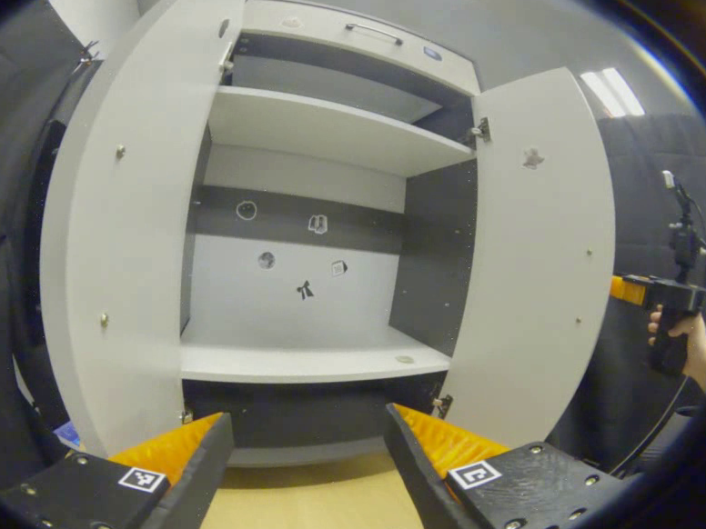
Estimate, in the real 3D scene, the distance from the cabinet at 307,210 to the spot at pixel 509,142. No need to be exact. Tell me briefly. Estimated: 47 cm.
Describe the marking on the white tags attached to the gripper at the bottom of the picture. Each tag has a black-and-white square marker pattern.
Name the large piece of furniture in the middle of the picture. A cabinet
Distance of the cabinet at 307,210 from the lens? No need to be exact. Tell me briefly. Approximately 65 cm.
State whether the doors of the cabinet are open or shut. Open
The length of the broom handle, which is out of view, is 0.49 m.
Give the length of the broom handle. The broom handle is 0.49 m long.
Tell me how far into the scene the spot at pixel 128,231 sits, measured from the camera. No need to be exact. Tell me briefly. Around 14 cm.
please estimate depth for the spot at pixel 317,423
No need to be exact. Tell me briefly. Roughly 54 cm.
